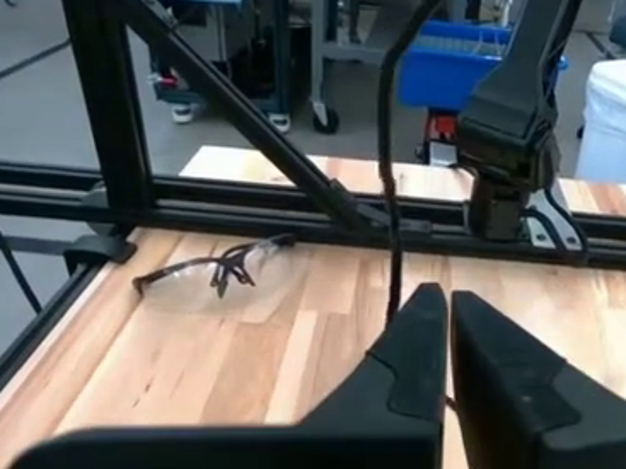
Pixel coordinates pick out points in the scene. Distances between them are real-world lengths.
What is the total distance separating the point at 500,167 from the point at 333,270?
18.0 cm

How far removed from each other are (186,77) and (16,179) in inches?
10.55

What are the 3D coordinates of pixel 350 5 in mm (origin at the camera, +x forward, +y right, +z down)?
(2759, 193, -1156)

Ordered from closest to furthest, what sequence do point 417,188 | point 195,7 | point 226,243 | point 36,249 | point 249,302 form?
point 249,302
point 226,243
point 417,188
point 36,249
point 195,7

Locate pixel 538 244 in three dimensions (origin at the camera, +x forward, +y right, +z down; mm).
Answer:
(511, 218, 10)

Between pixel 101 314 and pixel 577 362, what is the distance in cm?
38.4

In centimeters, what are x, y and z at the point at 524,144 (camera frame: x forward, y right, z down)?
(44.3, 17.8, -7.6)

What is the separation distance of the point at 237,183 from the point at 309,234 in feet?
0.368

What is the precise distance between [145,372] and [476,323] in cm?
38.0

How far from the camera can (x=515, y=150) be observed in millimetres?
451

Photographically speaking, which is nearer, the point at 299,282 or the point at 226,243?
the point at 299,282

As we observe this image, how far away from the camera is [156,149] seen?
237.9cm

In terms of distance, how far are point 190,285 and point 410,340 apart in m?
0.441

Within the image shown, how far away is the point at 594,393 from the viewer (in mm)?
62

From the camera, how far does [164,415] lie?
15.55 inches

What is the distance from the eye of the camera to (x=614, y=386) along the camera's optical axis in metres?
0.395

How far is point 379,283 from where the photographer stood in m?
0.501

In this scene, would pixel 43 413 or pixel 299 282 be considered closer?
pixel 43 413

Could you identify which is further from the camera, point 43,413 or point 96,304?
point 96,304

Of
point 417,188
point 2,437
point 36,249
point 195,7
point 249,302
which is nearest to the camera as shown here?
point 2,437

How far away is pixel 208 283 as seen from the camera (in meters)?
0.505

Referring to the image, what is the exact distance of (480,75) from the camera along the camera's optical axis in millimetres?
1778

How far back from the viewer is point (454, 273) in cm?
50.9
